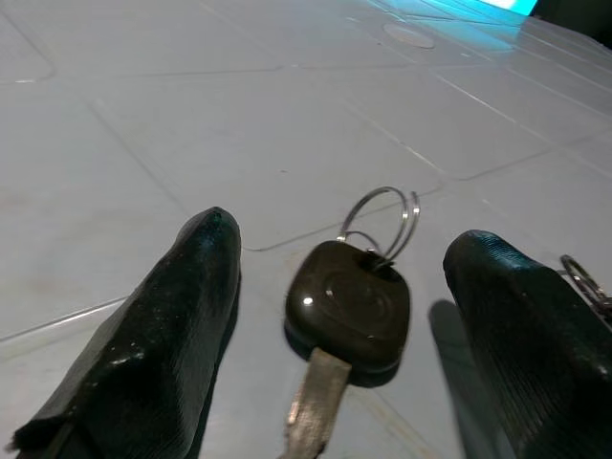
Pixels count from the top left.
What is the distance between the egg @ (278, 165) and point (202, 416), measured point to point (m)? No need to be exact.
I can't find the egg in this picture.
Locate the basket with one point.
I don't see the basket anywhere in the frame.
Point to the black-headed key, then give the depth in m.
(350, 306), 0.11 m
